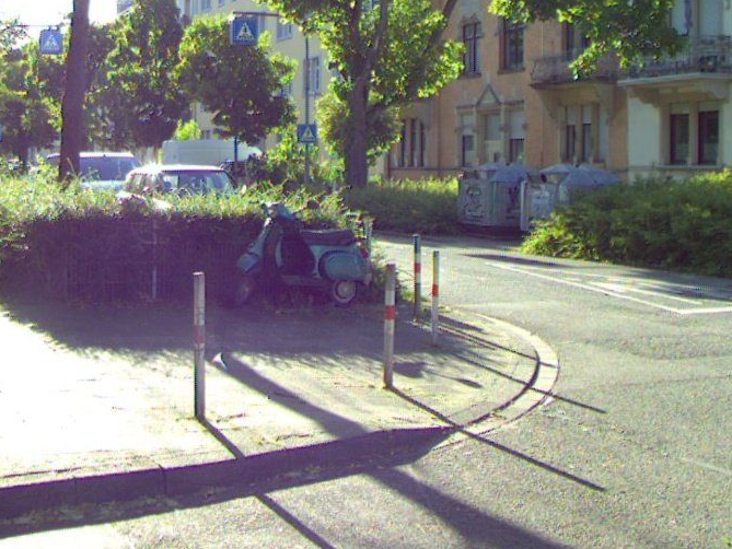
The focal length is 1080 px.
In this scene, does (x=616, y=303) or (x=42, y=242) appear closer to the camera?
(x=42, y=242)

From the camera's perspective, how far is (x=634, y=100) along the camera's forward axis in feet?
117

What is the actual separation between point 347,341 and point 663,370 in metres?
2.47

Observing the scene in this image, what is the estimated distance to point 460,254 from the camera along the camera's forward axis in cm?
1966

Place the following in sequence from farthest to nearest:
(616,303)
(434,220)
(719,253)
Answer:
1. (434,220)
2. (719,253)
3. (616,303)

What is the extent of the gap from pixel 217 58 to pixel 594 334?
29558 millimetres

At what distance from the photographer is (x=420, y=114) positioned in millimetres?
46424

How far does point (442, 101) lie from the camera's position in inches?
1791

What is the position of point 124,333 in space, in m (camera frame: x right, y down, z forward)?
(-2.11, 0.51, 9.37)

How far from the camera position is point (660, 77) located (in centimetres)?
3332

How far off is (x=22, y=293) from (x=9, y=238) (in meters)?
1.06

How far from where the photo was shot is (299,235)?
38.0 ft

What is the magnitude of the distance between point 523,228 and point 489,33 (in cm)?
2005

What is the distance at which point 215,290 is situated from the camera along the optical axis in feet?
38.8

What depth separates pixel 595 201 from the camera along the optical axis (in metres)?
21.3

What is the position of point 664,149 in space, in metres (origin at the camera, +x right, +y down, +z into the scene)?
(8.75, -3.72, 35.02)

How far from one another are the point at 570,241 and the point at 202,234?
11201 millimetres

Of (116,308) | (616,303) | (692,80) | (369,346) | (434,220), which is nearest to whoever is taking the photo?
(369,346)

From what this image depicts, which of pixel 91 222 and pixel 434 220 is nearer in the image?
pixel 91 222

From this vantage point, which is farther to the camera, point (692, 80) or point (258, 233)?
point (692, 80)

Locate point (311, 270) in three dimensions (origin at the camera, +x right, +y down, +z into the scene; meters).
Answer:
(-0.60, -0.04, 11.66)

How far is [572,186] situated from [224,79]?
62.5ft

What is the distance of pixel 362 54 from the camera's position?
30.4m
